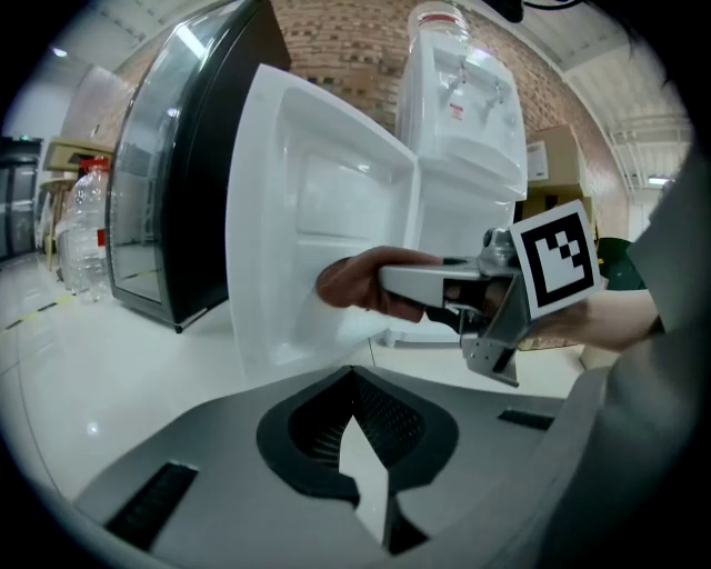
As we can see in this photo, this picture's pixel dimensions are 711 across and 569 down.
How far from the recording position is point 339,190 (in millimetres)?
218

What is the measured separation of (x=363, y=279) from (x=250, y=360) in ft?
0.508

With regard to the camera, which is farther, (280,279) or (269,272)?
(280,279)

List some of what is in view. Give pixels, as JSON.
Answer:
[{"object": "dark appliance", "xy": [183, 167]}]

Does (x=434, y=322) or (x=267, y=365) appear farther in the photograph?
(x=434, y=322)

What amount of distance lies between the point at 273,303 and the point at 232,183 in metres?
0.132

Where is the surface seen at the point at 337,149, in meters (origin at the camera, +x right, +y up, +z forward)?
(-0.025, 0.179, 0.189)

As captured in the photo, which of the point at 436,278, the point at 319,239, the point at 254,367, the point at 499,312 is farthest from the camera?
the point at 319,239

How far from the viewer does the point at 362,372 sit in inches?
3.60

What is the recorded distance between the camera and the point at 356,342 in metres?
0.292

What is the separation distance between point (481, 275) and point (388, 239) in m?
0.223

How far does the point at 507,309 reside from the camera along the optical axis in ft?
0.283

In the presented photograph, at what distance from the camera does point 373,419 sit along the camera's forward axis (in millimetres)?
78

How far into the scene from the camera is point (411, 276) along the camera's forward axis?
5.71 inches

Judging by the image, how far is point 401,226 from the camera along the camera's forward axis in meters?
0.295

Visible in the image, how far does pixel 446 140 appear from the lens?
23.5 cm

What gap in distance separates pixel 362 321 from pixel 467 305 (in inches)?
9.19

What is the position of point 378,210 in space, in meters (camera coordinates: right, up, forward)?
(0.040, 0.128, 0.280)
